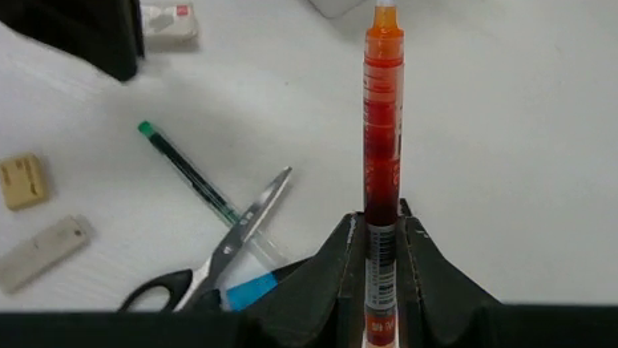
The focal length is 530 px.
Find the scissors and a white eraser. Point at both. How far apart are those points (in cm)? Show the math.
Scissors: at (190, 287), depth ~ 33.7 cm
White eraser: at (40, 254), depth ~ 31.9 cm
Offset in the image plane ~ 9.0 cm
Depth offset = 33.7 - 31.9 = 1.8 cm
Straight-line distance = sqrt(offset in the image plane**2 + depth offset**2) = sqrt(9.0**2 + 1.8**2) = 9.2 cm
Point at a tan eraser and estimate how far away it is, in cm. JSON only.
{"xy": [21, 181], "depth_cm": 32.9}
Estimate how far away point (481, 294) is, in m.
0.089
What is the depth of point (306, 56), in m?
0.426
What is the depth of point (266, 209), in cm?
37.2
